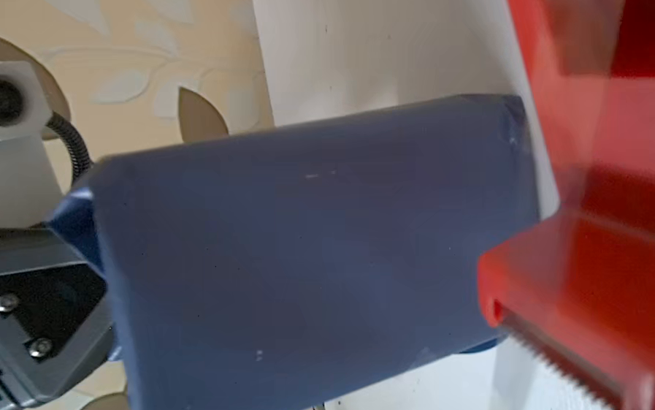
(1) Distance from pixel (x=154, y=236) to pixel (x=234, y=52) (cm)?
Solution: Approximately 68.5 cm.
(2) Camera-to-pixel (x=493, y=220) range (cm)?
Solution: Maybe 16.8 cm.
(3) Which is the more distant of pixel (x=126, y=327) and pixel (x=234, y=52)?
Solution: Farther: pixel (x=234, y=52)
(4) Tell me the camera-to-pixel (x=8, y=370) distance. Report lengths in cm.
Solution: About 26.5 cm from the camera.
